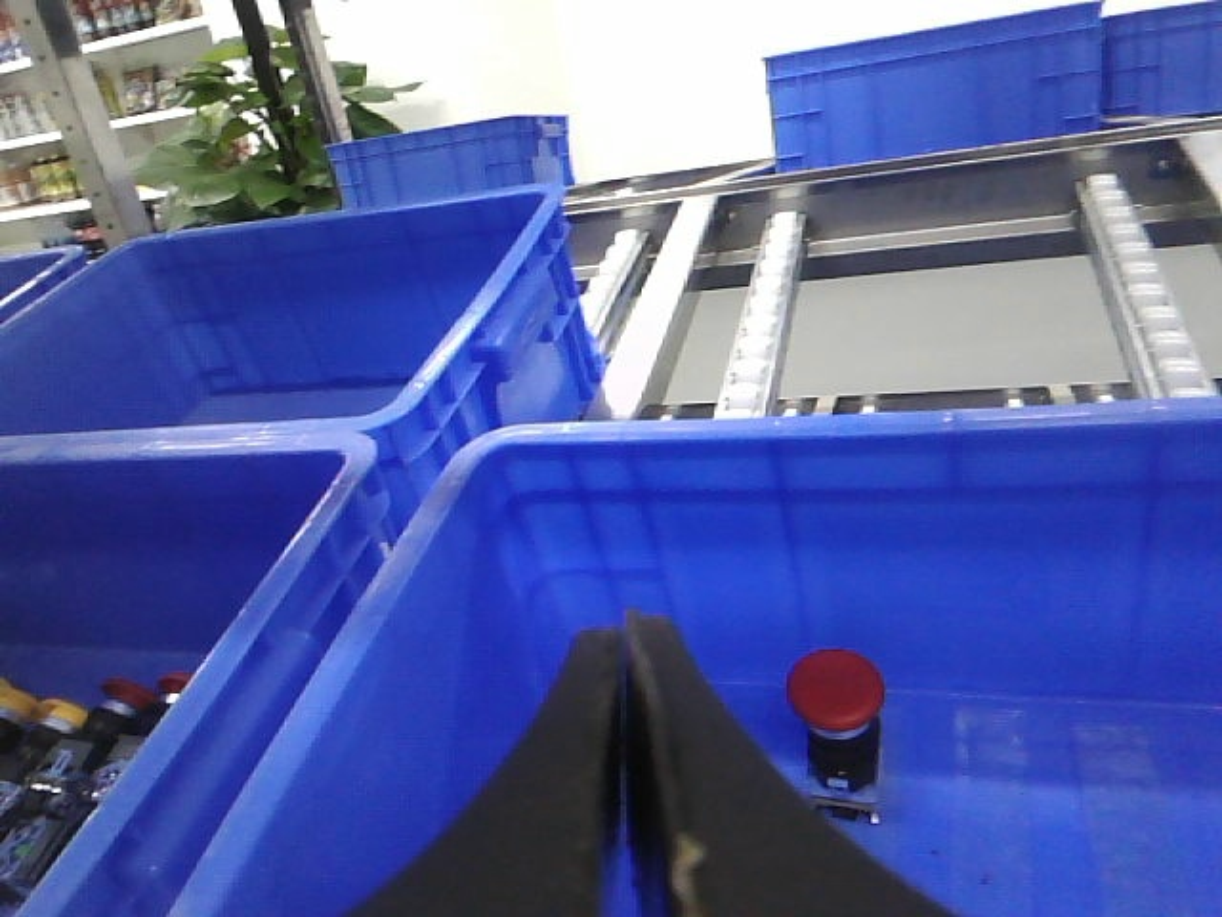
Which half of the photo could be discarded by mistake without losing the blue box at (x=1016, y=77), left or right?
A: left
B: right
A
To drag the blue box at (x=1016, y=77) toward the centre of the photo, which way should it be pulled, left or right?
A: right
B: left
B
